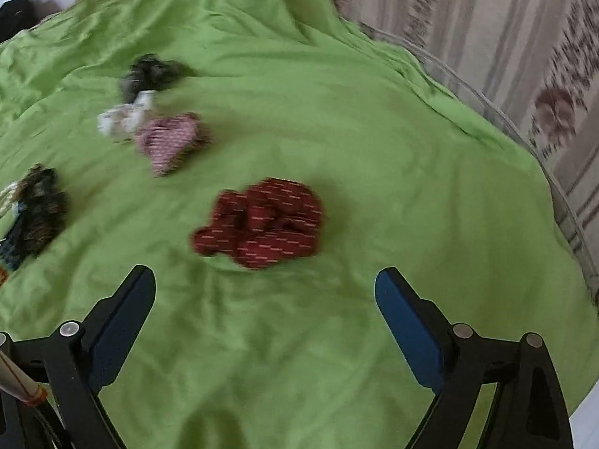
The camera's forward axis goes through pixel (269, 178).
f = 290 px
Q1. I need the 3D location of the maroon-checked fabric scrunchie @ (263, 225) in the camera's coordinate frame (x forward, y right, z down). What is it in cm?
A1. 19.9, -0.1, 2.6

